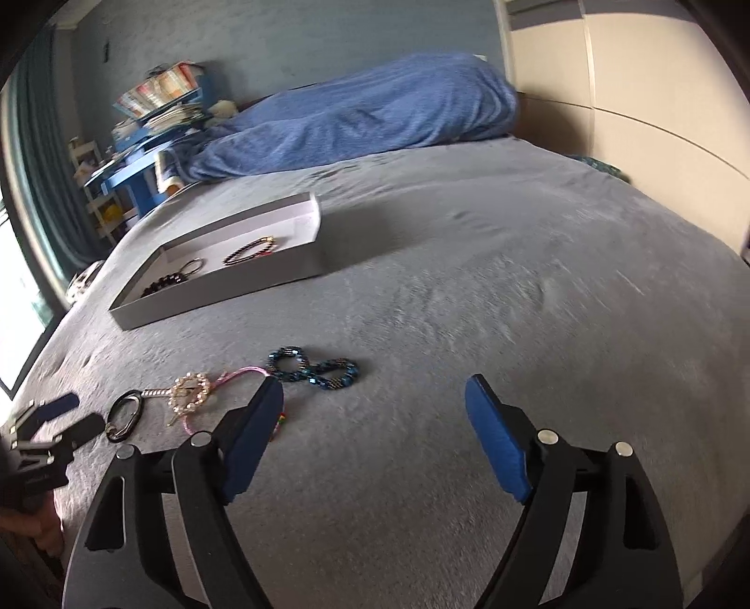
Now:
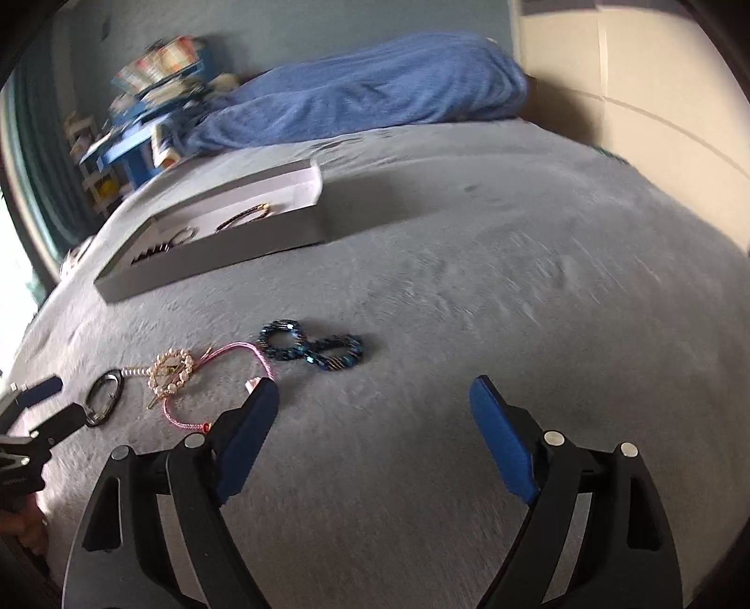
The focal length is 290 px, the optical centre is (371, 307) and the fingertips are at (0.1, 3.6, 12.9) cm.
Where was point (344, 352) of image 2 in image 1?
[342, 374]
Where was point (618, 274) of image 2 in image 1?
[598, 290]
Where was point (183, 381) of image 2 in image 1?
[201, 400]
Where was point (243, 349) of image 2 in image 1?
[254, 372]
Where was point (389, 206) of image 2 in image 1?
[383, 237]
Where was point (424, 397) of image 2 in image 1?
[410, 411]
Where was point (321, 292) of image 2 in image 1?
[321, 321]
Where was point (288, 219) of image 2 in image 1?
[288, 254]
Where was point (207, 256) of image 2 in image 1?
[217, 288]
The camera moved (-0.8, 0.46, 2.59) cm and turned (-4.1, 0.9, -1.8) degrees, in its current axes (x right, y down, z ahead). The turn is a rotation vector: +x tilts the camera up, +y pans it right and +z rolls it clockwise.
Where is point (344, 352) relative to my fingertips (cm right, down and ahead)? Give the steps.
Same point in image 1: (342, 374)
Lens distortion: small
Without the rotation = (342, 374) rotated by (4.1, -0.9, 1.8) degrees = (336, 352)
Disparity in x = 336 − 344 = -8 px, too small to triangulate
Depth ≈ 16.4 cm
Right of the camera = (x − centre x) × depth ÷ focal length = (344 − 371) × 16.4 ÷ 290 = -1.5 cm
Down from the camera = (y − centre y) × depth ÷ focal length = (352 − 307) × 16.4 ÷ 290 = 2.5 cm
Offset = (right, down, depth) − fingertips = (-1.5, 2.5, 16.4) − (0.1, 3.6, 12.9) = (-1.6, -1.1, 3.5) cm
Would closing now pinch that exact spot? no
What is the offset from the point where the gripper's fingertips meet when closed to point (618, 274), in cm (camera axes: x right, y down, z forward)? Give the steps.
Same point in image 1: (598, 290)
Lens distortion: too large to triangulate
Depth ≈ 17.9 cm
Right of the camera ≈ 21.2 cm
Down from the camera ≈ -2.9 cm
Offset = (right, down, depth) − fingertips = (21.2, -2.9, 17.9) − (0.1, 3.6, 12.9) = (21.1, -6.5, 5.0) cm
Would closing now pinch that exact spot? no
